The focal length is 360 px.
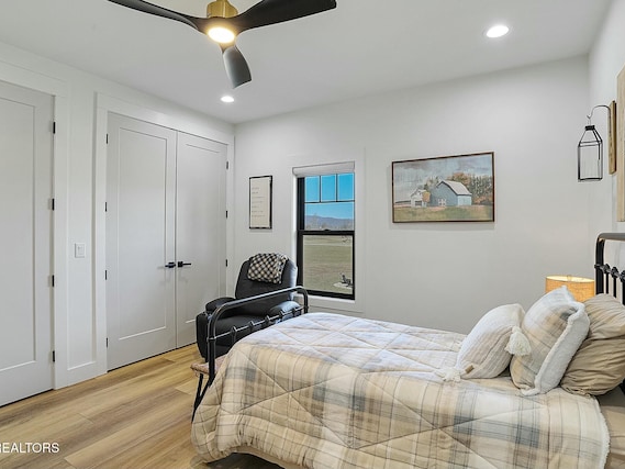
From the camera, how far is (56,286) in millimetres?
3027

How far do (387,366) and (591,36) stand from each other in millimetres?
2725

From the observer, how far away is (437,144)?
3.36 m

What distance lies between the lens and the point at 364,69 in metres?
3.10

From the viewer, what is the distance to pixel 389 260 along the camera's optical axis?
11.8 ft

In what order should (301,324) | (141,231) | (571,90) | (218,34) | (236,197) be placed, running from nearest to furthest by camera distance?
1. (218,34)
2. (301,324)
3. (571,90)
4. (141,231)
5. (236,197)

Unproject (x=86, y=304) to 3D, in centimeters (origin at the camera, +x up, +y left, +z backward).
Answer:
(-63, 203, -323)

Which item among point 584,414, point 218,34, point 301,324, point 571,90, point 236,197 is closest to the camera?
point 584,414

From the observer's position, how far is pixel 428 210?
11.1 feet

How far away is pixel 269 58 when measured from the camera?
9.52ft

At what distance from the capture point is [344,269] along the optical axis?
4105 millimetres

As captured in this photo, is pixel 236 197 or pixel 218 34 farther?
pixel 236 197

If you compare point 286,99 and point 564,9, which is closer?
point 564,9

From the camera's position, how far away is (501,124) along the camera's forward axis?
3.09 metres

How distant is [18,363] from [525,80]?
468 cm

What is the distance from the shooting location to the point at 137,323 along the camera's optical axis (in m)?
3.63

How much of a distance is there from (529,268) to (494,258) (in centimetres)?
27

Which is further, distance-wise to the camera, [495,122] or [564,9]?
[495,122]

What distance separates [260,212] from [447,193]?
7.30 ft

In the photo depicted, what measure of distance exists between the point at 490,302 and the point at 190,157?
11.3ft

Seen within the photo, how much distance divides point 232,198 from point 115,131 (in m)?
1.60

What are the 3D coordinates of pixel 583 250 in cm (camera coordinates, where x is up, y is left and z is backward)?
(-13, -213, -282)

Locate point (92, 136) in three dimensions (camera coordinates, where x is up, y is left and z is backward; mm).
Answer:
(879, 1975, -3235)
